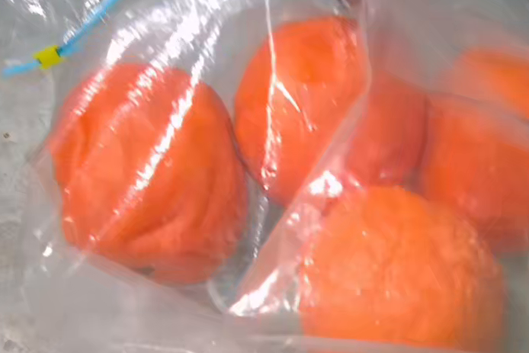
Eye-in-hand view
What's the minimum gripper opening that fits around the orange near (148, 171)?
0.061 meters, roughly.
